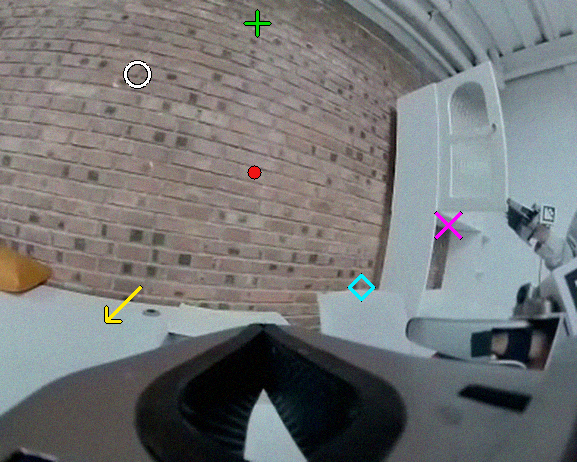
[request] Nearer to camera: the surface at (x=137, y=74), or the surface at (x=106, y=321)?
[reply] It looks like the surface at (x=106, y=321) is nearer.
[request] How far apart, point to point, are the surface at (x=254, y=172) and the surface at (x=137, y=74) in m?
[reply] About 0.583 metres, straight-line.
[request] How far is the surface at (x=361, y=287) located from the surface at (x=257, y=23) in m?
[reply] The distance is about 1.393 metres.
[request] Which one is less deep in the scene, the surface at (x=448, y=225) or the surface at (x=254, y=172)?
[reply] The surface at (x=254, y=172) is nearer.
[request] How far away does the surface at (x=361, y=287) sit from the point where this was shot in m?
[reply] 1.149 metres.
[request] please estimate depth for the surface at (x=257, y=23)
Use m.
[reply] 0.759 metres from the camera.
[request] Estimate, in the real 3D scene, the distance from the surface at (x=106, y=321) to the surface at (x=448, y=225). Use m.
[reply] roughly 1.706 metres
